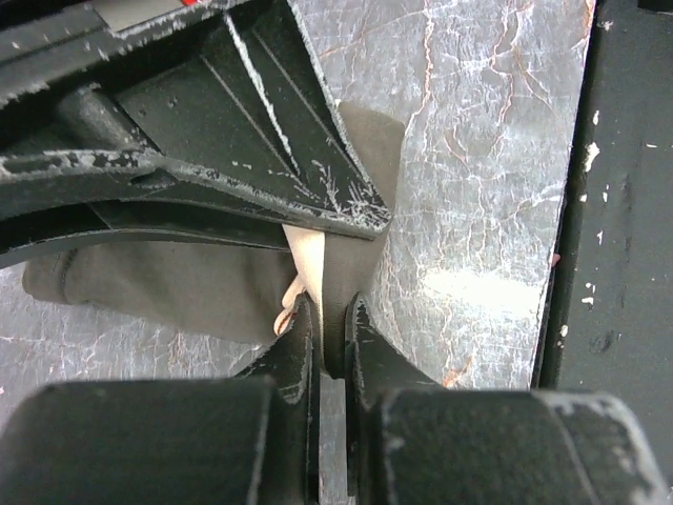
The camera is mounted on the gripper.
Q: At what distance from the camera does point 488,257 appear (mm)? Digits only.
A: 164
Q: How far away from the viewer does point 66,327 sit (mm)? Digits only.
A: 188
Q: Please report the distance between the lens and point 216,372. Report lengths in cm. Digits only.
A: 17.1
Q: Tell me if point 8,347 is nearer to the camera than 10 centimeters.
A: no
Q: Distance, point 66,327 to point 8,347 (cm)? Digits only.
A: 3.0
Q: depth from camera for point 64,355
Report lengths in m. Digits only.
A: 0.184
